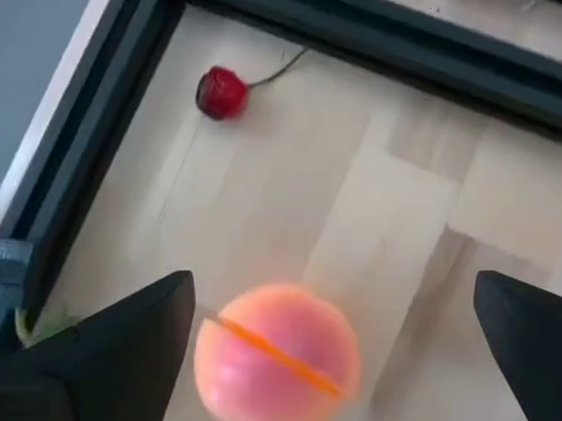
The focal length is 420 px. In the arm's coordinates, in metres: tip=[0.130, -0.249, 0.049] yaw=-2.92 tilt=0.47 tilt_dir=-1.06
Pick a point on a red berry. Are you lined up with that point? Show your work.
Red berry: pixel (222, 95)
Spot straight below the gripper: (355, 278)
Error right in the image ≈ -0.051 m
Error up in the image ≈ 0.071 m
Image right, in the arm's axes = (cos(yaw), sin(yaw)) = (cos(-2.92), sin(-2.92)) = (-0.976, -0.220)
Image up, in the arm's axes = (-sin(yaw), cos(yaw)) = (0.220, -0.976)
Move = error right × image right + error up × image up = -0.051 × (-0.976, -0.220) + 0.071 × (0.220, -0.976) = (0.065, -0.058) m
Target = tip + move = (0.130, -0.249) + (0.065, -0.058) = (0.195, -0.307) m
Length of the move = √(0.065² + (-0.058)²) = 0.087 m
Lined up (within 0.02 m)? 0.087 ≥ 0.02, so no
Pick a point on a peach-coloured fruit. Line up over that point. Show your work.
Peach-coloured fruit: pixel (255, 393)
Spot straight below the gripper: (355, 278)
Error right in the image ≈ -0.029 m
Error up in the image ≈ -0.032 m
Image right, in the arm's axes = (cos(yaw), sin(yaw)) = (cos(-2.92), sin(-2.92)) = (-0.976, -0.220)
Image up, in the arm's axes = (-sin(yaw), cos(yaw)) = (0.220, -0.976)
Move = error right × image right + error up × image up = -0.029 × (-0.976, -0.220) + (-0.032) × (0.220, -0.976) = (0.021, 0.038) m
Target = tip + move = (0.130, -0.249) + (0.021, 0.038) = (0.151, -0.211) m
Length of the move = √(0.021² + 0.038²) = 0.043 m
Lined up already (within 0.02 m)? 0.043 ≥ 0.02, so no
